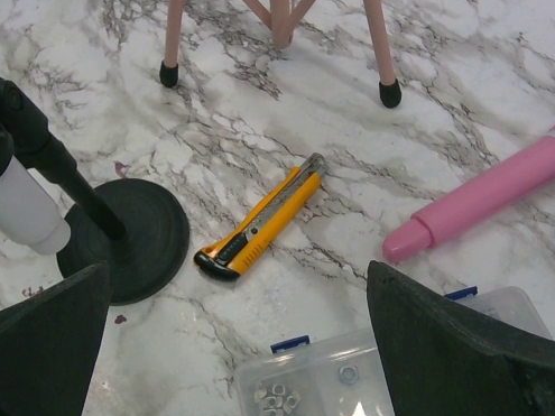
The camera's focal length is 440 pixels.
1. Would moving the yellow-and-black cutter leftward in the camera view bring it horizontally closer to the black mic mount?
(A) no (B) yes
B
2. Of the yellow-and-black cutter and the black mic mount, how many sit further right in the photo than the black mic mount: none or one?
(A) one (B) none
A
